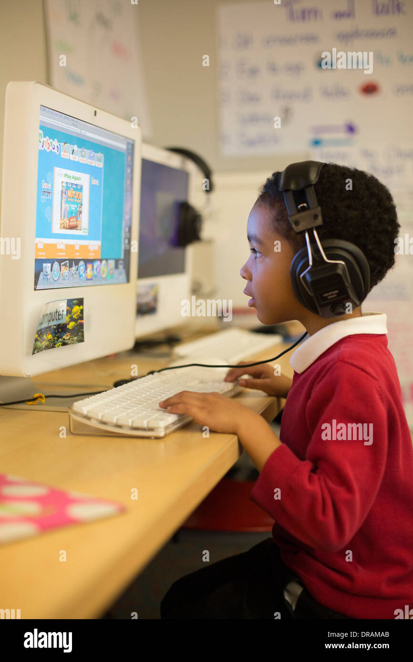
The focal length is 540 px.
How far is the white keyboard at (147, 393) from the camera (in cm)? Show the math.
Edges: (71, 432), (226, 373)
Real size ≈ 21.7 cm
Apparent size = sqrt((226 - 71)^2 + (432 - 373)^2) = 166 px
Depth = focal length * real size / apparent size = 540 * 21.7 / 166 = 70.6 cm
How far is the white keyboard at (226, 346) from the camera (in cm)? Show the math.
Edges: (176, 346), (275, 345)
Real size ≈ 24.0 cm
Apparent size = sqrt((275 - 176)^2 + (346 - 345)^2) = 99 px
Depth = focal length * real size / apparent size = 540 * 24.0 / 99 = 130.9 cm
